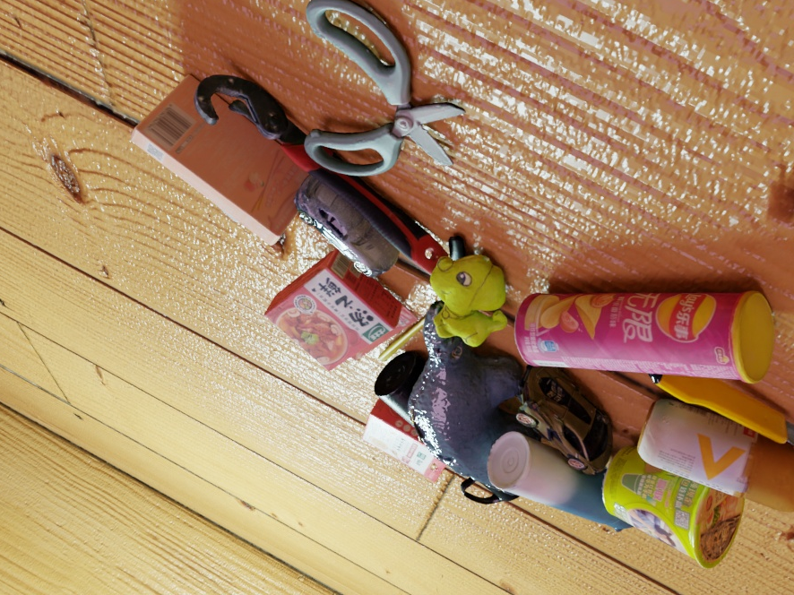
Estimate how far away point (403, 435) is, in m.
1.144
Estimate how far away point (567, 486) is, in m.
0.898
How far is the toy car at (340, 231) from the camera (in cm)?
78.3
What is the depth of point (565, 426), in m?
0.855
